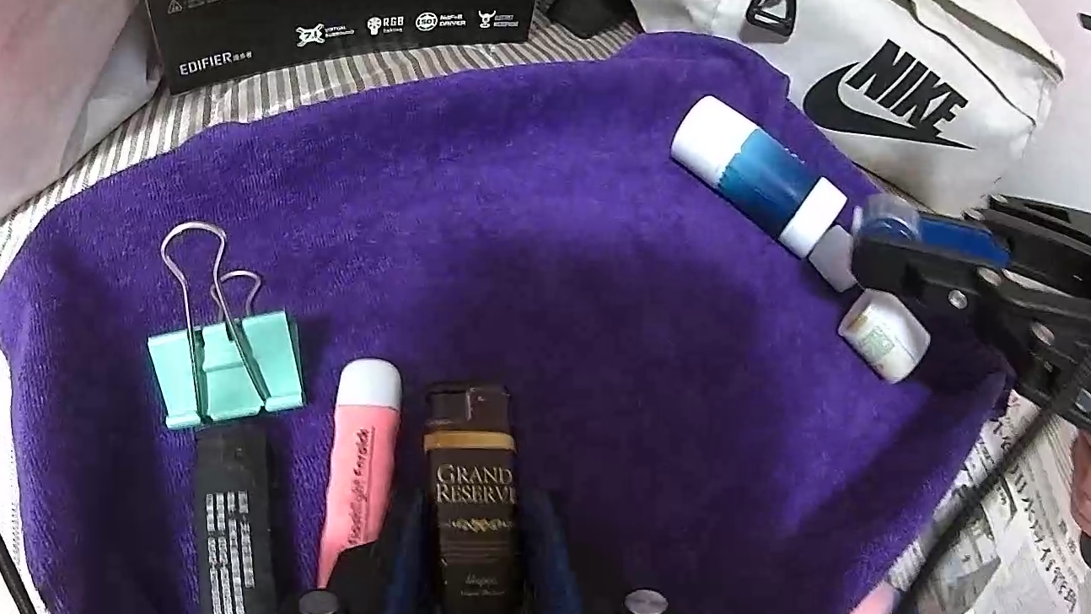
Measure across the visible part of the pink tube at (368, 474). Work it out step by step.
Actual size ≈ 1.5 cm
Endpoints: (330, 471), (392, 477)
Size in pixels = sqrt((392 - 330)^2 + (477 - 471)^2) = 62 px
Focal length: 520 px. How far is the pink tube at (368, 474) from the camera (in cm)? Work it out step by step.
Distance = focal length * actual size / size in pixels = 520 * 1.5 / 62 = 12.6 cm
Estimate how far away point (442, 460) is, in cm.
12.4
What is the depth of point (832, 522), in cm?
13.3
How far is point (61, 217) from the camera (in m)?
0.123
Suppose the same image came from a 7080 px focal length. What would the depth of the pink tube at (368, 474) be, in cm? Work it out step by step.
Distance = focal length * actual size / size in pixels = 7080 * 1.5 / 62 = 171.3 cm
